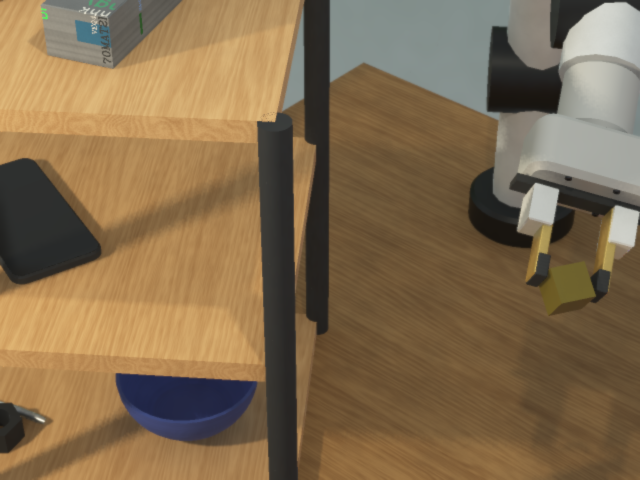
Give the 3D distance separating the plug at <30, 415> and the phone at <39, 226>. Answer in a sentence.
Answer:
That's roughly 19.7 centimetres.
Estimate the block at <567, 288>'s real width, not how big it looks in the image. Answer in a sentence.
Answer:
I'd put it at 3.4 centimetres.
